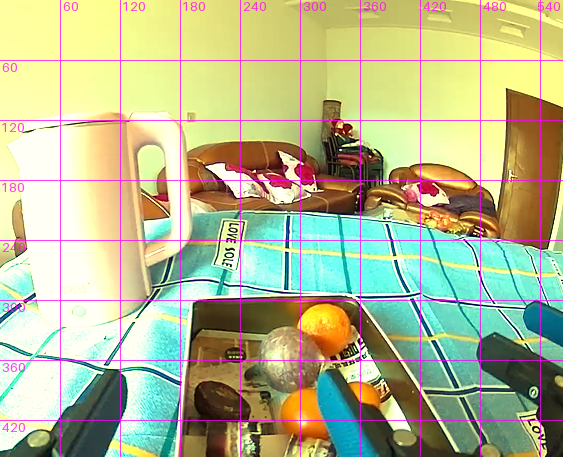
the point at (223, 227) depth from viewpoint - 0.45 m
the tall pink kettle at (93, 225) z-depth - 0.27 m
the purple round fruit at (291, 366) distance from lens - 0.20 m
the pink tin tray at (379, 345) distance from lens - 0.23 m
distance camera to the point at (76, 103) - 1.78 m
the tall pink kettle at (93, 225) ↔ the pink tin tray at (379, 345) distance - 0.28 m
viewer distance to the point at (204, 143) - 2.81 m
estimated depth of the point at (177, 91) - 2.47 m
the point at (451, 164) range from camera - 3.73 m
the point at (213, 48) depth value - 2.70 m
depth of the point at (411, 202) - 3.22 m
